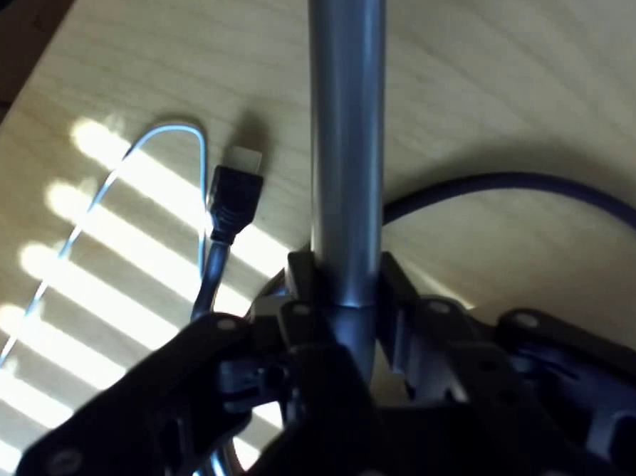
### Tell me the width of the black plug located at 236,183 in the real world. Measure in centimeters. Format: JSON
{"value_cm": 2.0}

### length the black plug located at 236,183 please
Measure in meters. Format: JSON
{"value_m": 0.041}

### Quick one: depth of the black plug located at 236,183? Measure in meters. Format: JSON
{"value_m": 0.216}

